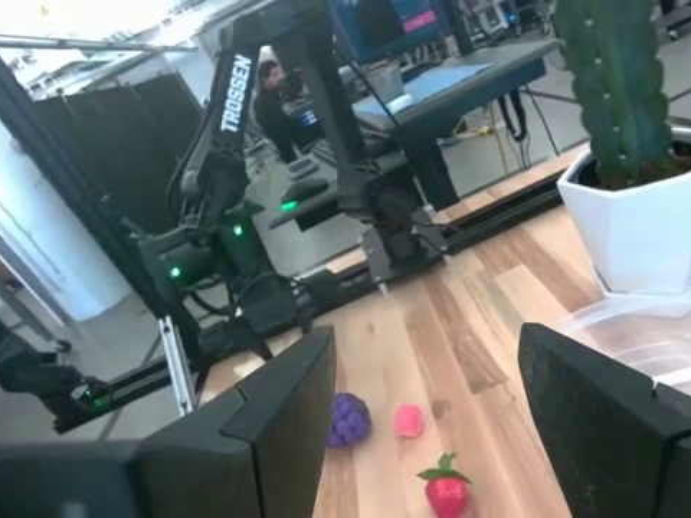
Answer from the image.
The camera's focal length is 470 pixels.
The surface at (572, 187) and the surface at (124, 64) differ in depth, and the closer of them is the surface at (572, 187).
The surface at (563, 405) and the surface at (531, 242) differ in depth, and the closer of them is the surface at (563, 405).
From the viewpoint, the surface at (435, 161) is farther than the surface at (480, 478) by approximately 0.683 meters.
